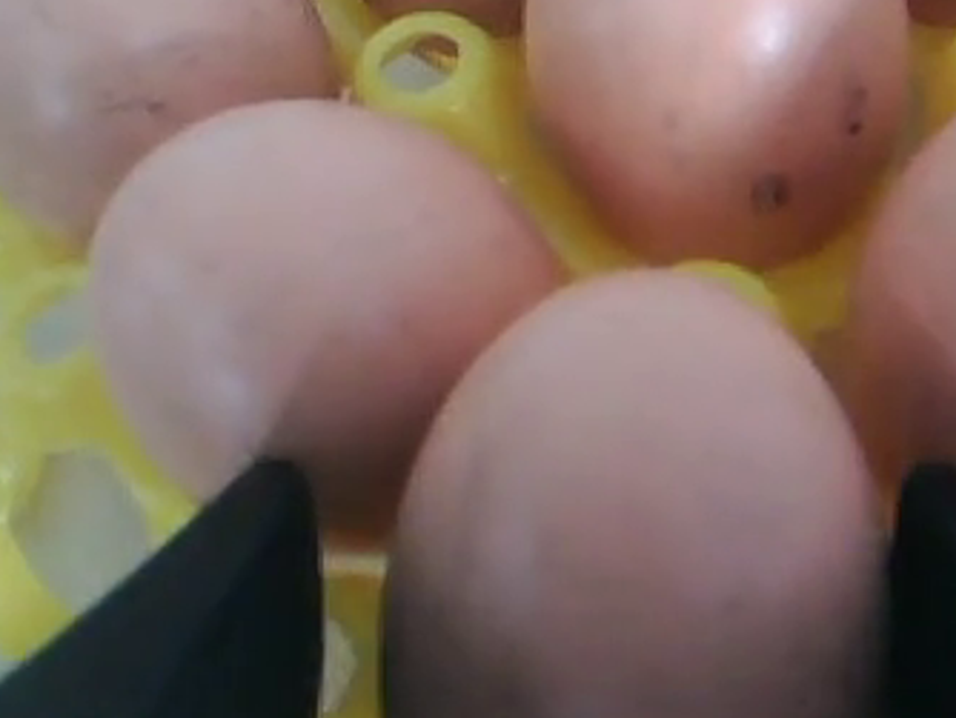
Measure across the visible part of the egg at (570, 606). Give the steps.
Real size ≈ 3.6 cm
Edge pixels: (384, 606), (883, 606)
Apparent size = 883 - 384 = 499 px
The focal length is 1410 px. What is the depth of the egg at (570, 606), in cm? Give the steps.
Distance from the camera = focal length * real size / apparent size = 1410 * 3.6 / 499 = 10.2 cm
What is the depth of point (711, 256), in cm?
14.6
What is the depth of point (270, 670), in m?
0.10
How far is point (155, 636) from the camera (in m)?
0.09
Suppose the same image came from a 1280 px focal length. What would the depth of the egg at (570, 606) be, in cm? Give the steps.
Distance from the camera = focal length * real size / apparent size = 1280 * 3.6 / 499 = 9.2 cm
